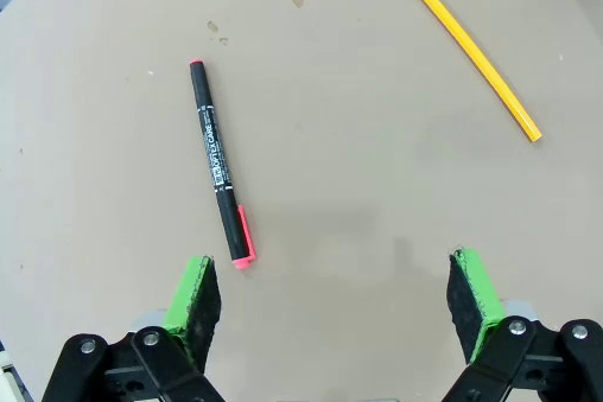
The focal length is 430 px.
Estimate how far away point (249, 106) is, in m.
0.26
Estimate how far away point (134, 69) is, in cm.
28.1
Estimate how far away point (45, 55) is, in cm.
29.7
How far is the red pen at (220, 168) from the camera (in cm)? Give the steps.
Actual size ≈ 13.2 cm
Edges: (193, 60), (246, 266)
Apparent size = √((246 - 193)² + (266 - 60)²) = 213 px
Distance = focal length × actual size / apparent size = 430 × 13.2 / 213 = 26.6 cm
